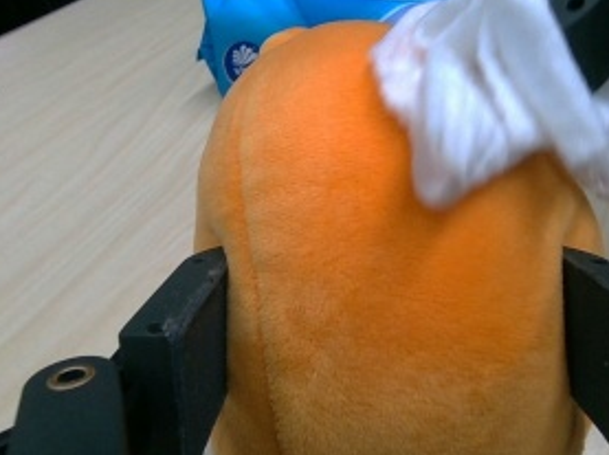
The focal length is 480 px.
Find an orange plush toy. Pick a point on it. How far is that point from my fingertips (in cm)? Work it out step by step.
Where the fingertips would meet: pixel (390, 275), depth ≈ 11.4 cm
Orange plush toy: pixel (390, 311), depth ≈ 7.2 cm
Forward = object depth − fingertip depth = 7.2 − 11.4 = -4.2 cm
Right of the fingertips ≈ -0.3 cm
Down from the fingertips ≈ 0.3 cm
Distance = √(forward² + right² + down²) = √((-4.2)² + (-0.3)² + 0.3²) = 4.2 cm
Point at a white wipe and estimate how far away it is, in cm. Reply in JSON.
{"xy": [497, 102], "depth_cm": 8.4}
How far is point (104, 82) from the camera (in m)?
0.37
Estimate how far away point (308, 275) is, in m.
0.07
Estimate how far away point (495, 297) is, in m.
0.07
